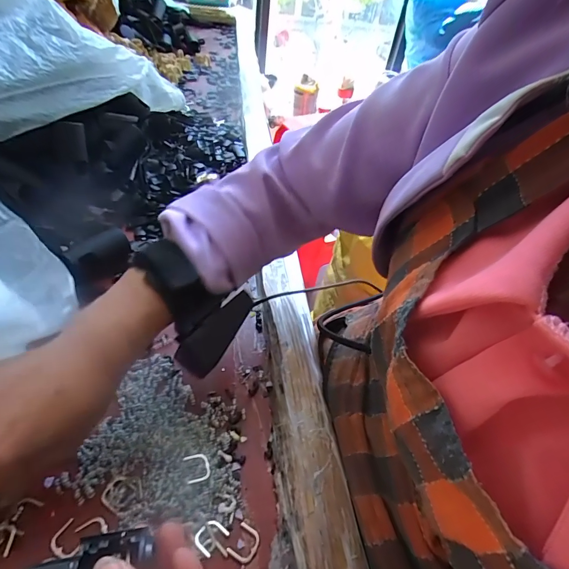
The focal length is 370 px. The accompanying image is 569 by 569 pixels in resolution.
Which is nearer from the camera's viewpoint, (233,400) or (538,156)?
(538,156)

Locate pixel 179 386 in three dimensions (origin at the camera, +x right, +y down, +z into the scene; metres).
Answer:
(-0.086, 0.083, 0.306)

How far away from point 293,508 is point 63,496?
0.15 metres

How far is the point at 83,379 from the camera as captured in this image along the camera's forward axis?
8.45 inches

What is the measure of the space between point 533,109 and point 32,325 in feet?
0.94

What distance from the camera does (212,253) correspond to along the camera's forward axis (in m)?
0.25

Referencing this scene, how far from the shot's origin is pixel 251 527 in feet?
0.80

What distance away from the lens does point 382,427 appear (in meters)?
0.24

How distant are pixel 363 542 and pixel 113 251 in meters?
0.33

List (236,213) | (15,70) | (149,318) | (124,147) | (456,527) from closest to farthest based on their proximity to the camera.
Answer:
(456,527) → (149,318) → (236,213) → (15,70) → (124,147)

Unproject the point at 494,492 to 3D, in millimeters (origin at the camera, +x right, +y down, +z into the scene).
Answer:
(76, 76, 136)

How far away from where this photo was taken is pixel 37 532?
231 mm

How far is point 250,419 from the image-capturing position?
294mm

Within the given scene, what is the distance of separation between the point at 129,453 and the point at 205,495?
63 millimetres

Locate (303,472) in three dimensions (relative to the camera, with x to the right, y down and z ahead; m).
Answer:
(0.013, 0.130, 0.259)

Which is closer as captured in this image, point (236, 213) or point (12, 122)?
point (236, 213)

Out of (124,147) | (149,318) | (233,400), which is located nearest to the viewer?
(149,318)

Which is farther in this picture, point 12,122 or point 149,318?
point 12,122

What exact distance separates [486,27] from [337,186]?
0.11 metres

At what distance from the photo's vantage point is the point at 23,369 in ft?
0.71

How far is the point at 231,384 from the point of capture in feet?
1.04

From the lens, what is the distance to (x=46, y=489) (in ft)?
0.81

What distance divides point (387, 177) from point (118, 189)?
0.37 m
